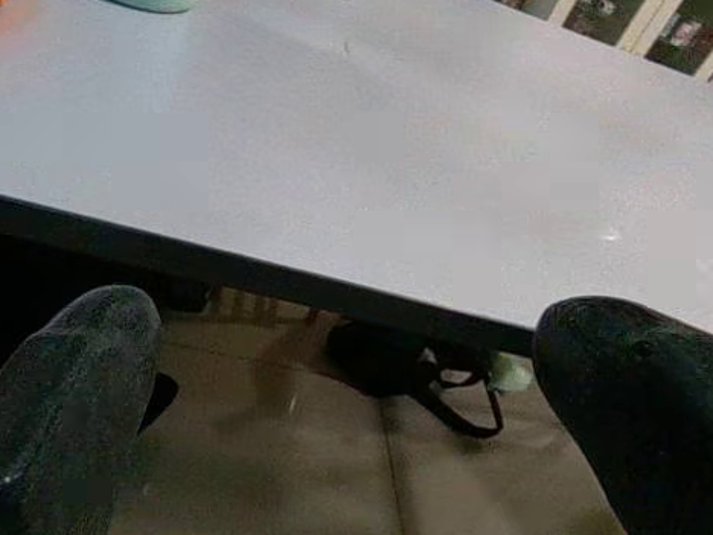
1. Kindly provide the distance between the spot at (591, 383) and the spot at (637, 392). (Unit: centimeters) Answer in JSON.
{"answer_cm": 1.0}
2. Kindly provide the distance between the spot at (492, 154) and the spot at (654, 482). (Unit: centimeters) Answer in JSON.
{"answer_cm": 32.0}
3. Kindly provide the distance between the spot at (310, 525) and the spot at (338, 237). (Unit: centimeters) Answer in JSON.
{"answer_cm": 79.0}
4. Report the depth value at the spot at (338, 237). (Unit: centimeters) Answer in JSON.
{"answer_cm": 24.8}
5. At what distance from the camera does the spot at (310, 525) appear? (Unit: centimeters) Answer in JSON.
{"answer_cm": 92.3}
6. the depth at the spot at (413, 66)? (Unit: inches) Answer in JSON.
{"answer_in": 18.0}
